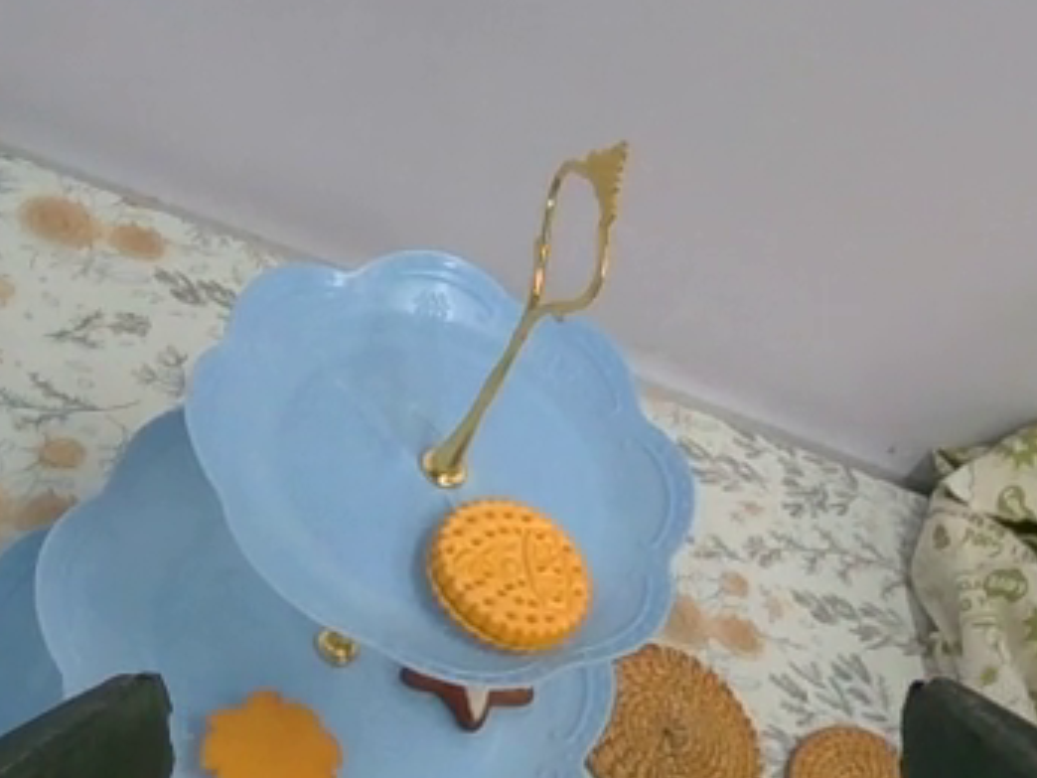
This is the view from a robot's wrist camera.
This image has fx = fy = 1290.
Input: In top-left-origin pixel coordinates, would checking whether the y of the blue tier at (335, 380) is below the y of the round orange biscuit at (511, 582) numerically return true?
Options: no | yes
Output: yes
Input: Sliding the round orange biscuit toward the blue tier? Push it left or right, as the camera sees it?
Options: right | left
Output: left
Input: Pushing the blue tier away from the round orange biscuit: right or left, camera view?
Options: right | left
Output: left
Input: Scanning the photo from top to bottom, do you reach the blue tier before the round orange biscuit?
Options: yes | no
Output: yes
